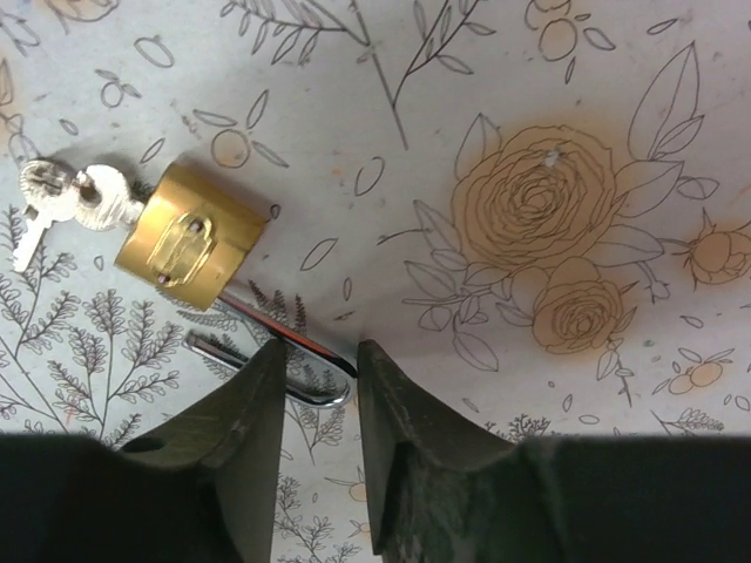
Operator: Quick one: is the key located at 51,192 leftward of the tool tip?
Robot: Yes
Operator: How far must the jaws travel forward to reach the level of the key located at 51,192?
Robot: For the fingertips to be even with the key located at 51,192, the arm must advance 16mm.
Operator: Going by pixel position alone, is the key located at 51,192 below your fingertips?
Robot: No.
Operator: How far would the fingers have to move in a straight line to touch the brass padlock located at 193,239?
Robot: The distance from the fingertips to the brass padlock located at 193,239 is 51mm.
